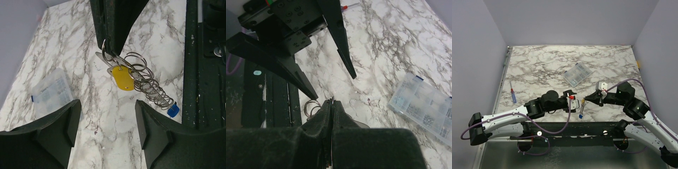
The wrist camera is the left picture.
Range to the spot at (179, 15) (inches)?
That's 15.8 in.
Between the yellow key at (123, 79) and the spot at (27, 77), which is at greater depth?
That's the spot at (27, 77).
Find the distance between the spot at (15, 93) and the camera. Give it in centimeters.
Around 59.0 cm.
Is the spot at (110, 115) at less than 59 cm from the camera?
Yes
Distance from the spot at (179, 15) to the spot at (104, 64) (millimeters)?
About 264 mm, straight-line.
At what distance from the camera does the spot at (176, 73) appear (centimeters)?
The camera is 34.4 cm from the spot at (176, 73).
